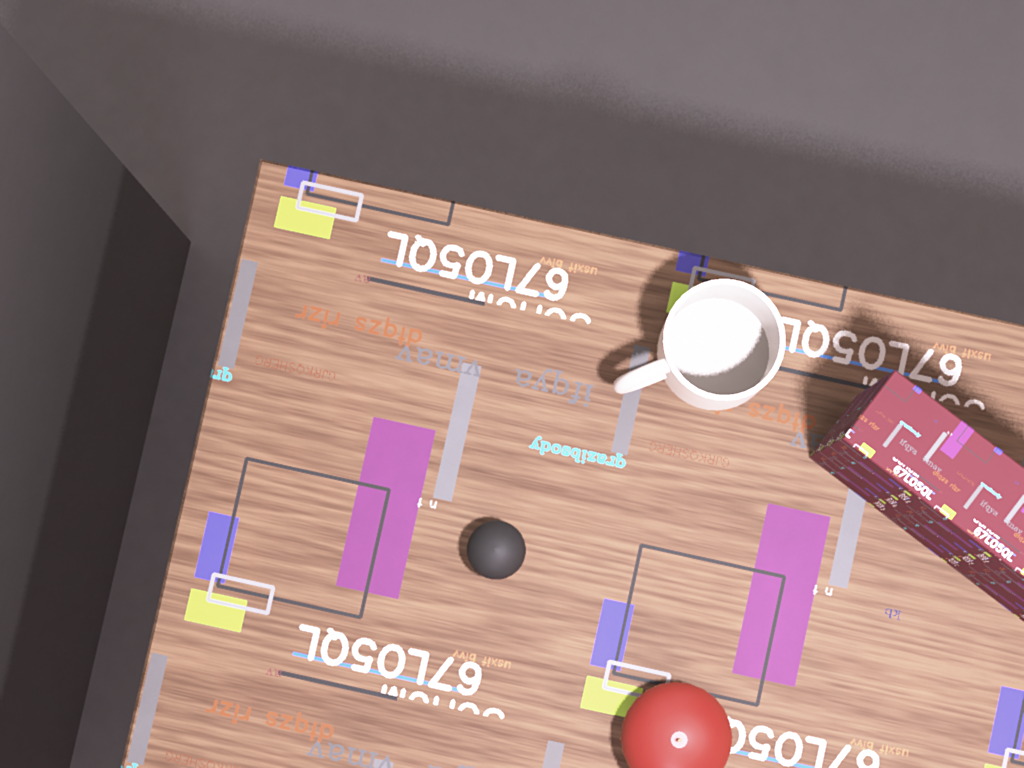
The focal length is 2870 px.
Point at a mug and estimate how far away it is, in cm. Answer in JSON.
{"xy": [715, 347], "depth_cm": 194.6}
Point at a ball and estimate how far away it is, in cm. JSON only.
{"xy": [496, 550], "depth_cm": 189.9}
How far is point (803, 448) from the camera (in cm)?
194.4
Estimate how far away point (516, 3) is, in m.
2.709
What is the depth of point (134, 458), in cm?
263.3
